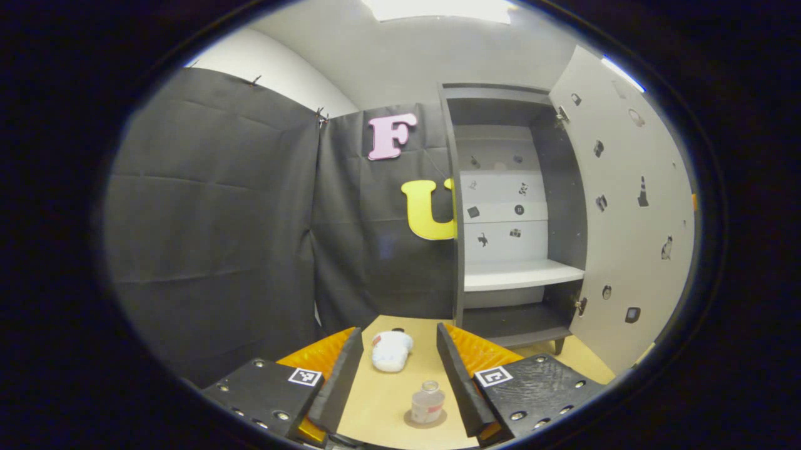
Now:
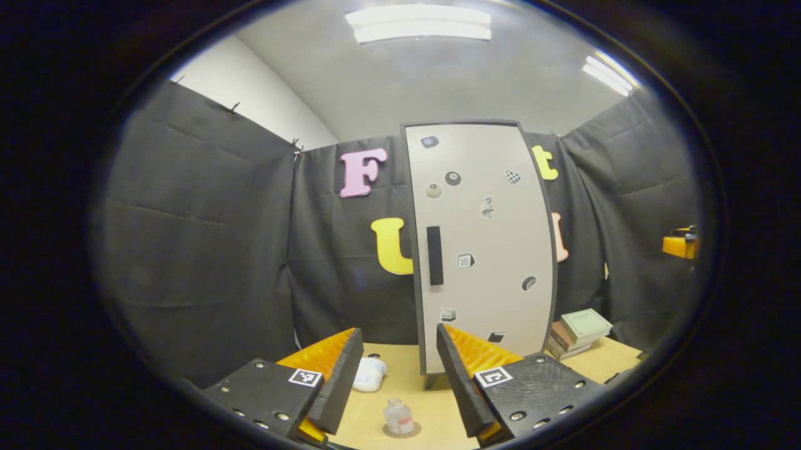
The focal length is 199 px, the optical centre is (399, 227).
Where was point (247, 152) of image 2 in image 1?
[269, 118]
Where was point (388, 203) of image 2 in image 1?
[419, 166]
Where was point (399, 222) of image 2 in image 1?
[431, 185]
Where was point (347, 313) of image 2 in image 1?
[372, 281]
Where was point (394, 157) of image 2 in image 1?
[424, 121]
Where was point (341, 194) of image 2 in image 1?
[370, 156]
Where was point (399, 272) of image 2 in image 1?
[430, 237]
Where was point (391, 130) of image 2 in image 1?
[419, 98]
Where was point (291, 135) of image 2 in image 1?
[315, 105]
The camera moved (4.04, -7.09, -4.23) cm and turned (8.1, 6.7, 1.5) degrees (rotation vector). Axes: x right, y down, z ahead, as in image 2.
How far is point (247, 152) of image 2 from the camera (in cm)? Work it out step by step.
Match in image 1: (269, 118)
Lens distortion: too large to triangulate
Estimated depth: about 82.6 cm
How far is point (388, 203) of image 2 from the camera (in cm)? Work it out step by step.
Match in image 1: (419, 166)
Lens distortion: too large to triangulate
Estimated depth: about 109.5 cm
